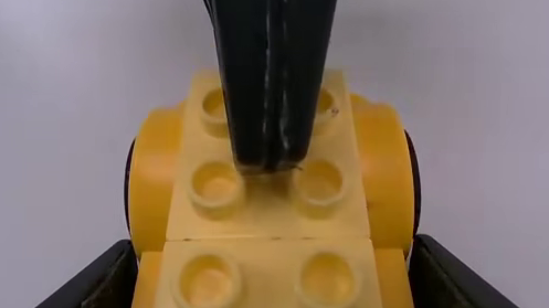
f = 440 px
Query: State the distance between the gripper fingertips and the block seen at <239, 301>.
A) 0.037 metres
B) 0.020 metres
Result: A) 0.037 metres
